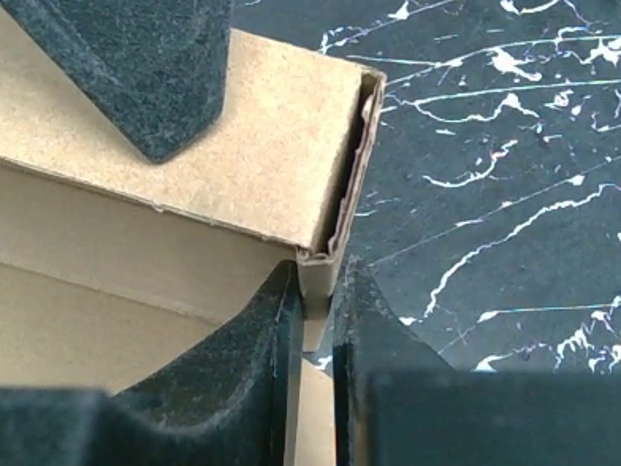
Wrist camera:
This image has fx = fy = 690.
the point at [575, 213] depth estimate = 24.4 centimetres.
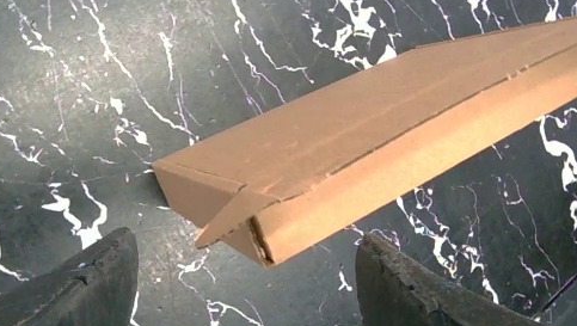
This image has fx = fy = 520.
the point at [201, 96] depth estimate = 30.0 centimetres.
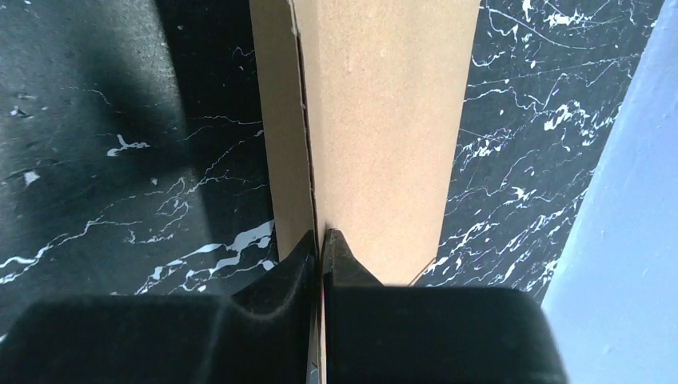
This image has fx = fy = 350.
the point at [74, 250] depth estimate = 15.2 centimetres.
